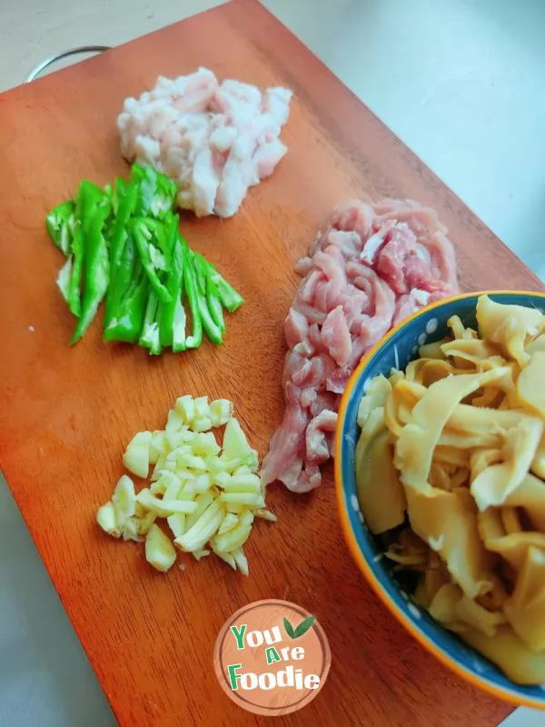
Q: Work out how far the chopped garlic pile @ (189, 487) is from the camera's viewpoint.
A: 17.8 inches.
Q: Please tell me whether the spot at (142, 542) or the metal hook handle is farther from the camera.
A: The metal hook handle.
Q: How much distance separates the camera from the sliced raw pork @ (351, 319)?
A: 18.8 inches.
Q: Distance from camera: which is greater, the spot at (98, 473) or the spot at (173, 107)?
A: The spot at (173, 107).
Q: Give the depth of the spot at (257, 290) relative to the camera.
A: 20.1 inches.
Q: Could you tell me how far apart the metal hook handle @ (63, 55) and the chopped garlic pile @ (189, 487) really are?
A: 15.8 inches.
Q: The spot at (142, 542) and the sliced raw pork @ (351, 319): distance?
A: 5.8 inches.
Q: need distance the spot at (173, 107) to the spot at (98, 473)
A: 8.7 inches.
